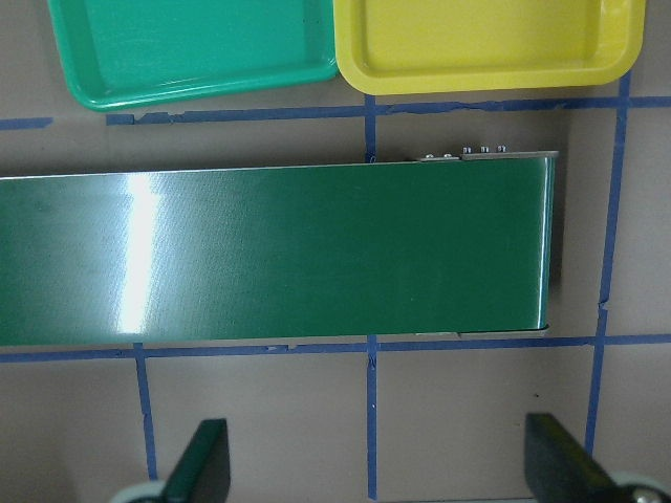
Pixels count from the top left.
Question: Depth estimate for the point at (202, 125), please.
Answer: 0.46m

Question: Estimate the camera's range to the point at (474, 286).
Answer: 0.42m

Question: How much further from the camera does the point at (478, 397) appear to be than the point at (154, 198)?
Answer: 0.12m

